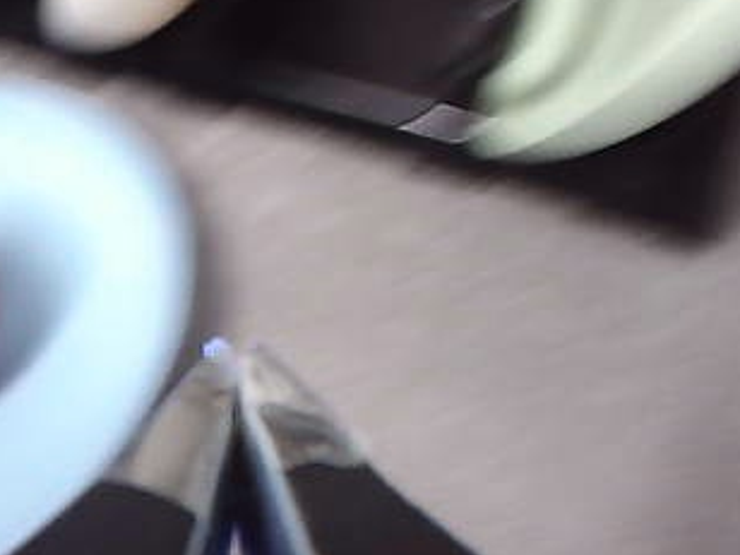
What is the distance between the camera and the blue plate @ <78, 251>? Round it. 36 centimeters
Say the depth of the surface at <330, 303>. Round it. 35 centimeters
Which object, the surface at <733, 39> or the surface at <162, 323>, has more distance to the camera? the surface at <162, 323>
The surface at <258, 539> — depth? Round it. 11 centimeters
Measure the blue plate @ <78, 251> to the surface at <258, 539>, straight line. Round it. 27 centimeters
